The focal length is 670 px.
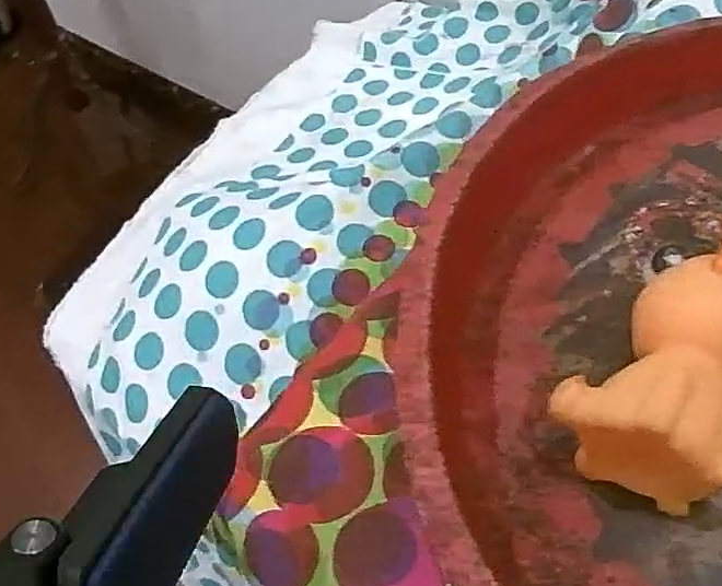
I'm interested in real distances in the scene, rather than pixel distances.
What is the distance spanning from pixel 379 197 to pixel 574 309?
211 mm

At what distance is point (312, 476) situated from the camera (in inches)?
8.24

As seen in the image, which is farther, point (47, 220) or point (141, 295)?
point (47, 220)

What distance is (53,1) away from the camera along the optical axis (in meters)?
1.723

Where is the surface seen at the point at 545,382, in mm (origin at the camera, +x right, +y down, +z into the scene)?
(58, 29, 210)

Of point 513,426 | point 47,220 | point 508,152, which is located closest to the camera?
point 513,426

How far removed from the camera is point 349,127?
1.834ft

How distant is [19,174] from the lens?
1537 mm

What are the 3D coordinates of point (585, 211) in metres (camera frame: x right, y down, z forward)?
(0.087, -0.031, 0.250)

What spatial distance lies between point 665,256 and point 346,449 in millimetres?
132

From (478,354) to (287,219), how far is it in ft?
0.747

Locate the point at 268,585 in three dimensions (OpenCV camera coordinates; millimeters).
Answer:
(-32, 91, 195)

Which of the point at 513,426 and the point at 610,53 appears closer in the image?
the point at 513,426

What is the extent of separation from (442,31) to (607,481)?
0.493 meters

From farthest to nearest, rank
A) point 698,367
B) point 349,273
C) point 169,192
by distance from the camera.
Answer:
point 169,192, point 349,273, point 698,367

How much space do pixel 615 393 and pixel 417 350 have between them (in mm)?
55

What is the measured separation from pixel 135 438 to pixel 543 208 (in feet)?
0.968

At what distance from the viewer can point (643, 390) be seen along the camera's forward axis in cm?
15.1

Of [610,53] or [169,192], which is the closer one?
[610,53]

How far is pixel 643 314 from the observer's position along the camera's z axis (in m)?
0.170

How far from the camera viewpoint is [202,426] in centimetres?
10.4

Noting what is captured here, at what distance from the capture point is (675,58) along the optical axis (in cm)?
26.0

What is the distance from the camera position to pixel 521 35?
0.538 m
